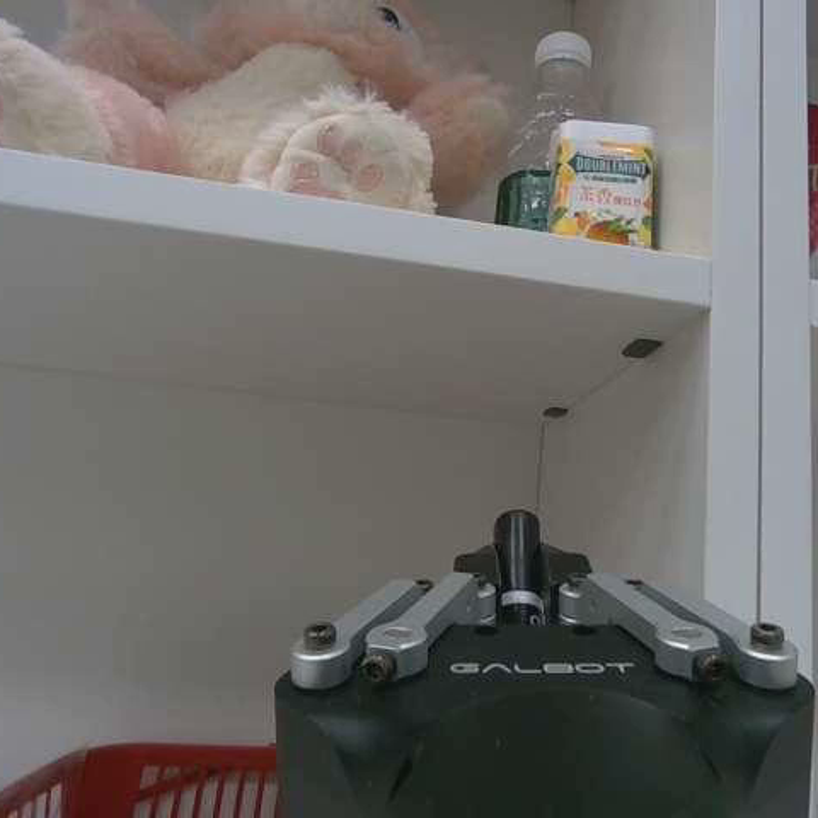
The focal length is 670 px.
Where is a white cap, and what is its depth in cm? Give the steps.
Position in the image: (559, 43)
Edges: (537, 48), (590, 49)
Size in the image = sqrt((590 - 537)^2 + (49 - 48)^2) = 53 px
True size: about 2.9 cm
Distance = focal length * true size / size in the image = 670 * 2.9 / 53 = 36.7 cm
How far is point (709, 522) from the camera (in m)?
0.213
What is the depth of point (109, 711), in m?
0.381
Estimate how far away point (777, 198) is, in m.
0.240
